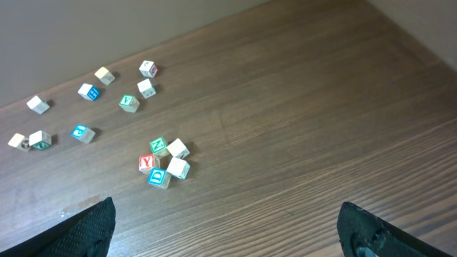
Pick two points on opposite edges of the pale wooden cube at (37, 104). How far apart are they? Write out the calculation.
True size ≈ 4.4 cm
Edges: (31, 98), (44, 111)
Size in pixels = sqrt((44 - 31)^2 + (111 - 98)^2) = 18 px
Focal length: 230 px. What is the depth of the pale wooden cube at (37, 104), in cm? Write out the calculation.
Depth = focal length * true size / size in pixels = 230 * 4.4 / 18 = 56.2 cm
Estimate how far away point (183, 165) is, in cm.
44.4
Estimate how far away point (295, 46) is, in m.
0.580
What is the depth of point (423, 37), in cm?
52.6
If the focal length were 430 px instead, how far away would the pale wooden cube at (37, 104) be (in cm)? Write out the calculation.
Depth = focal length * true size / size in pixels = 430 * 4.4 / 18 = 105.1 cm
